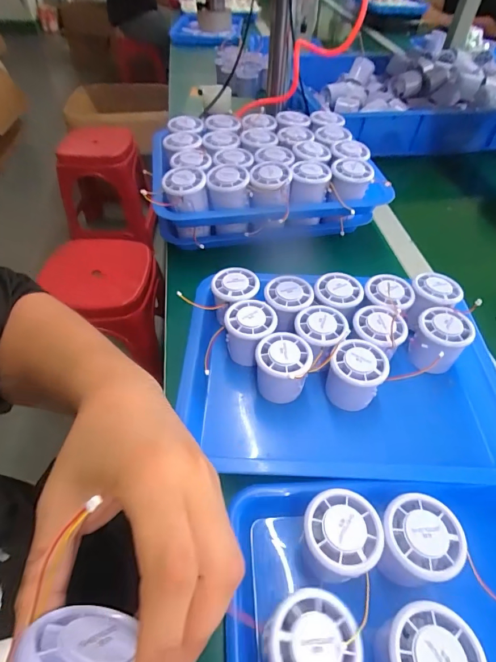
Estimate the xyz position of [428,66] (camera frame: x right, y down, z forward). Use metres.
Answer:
(0.423, -0.621, 0.898)

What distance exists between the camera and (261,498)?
1.076 feet

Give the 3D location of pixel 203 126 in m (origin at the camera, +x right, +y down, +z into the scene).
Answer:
(-0.069, -0.317, 0.593)

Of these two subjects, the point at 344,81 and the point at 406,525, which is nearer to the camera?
the point at 406,525

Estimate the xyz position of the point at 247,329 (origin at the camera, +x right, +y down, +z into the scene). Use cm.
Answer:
(-0.1, -0.1, 40.4)

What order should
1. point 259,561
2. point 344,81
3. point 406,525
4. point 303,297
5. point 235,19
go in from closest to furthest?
point 406,525
point 259,561
point 303,297
point 344,81
point 235,19

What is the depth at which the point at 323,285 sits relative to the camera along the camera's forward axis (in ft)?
1.477

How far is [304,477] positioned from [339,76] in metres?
1.018

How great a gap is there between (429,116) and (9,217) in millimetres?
835

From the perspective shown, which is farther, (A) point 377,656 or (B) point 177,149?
(B) point 177,149

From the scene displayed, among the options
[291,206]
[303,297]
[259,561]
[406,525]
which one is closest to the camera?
[406,525]

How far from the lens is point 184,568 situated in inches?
5.67

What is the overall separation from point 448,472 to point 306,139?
0.482 m

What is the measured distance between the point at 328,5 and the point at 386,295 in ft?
6.437

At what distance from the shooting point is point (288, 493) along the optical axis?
33.0cm

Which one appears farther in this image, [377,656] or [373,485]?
[373,485]

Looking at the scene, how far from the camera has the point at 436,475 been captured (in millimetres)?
332

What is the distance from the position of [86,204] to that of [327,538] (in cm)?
202.9

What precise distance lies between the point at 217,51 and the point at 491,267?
3.748ft

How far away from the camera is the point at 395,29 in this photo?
4.989 feet

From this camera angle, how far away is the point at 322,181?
0.504 m

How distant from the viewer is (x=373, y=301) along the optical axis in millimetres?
438

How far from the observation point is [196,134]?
580 millimetres
